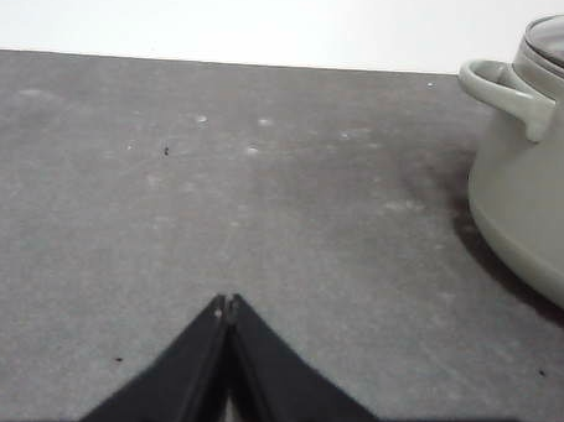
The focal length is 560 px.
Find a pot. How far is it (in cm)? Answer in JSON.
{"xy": [546, 192], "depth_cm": 31.1}
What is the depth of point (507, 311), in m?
0.338
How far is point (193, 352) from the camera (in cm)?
9.9
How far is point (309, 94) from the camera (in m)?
0.653
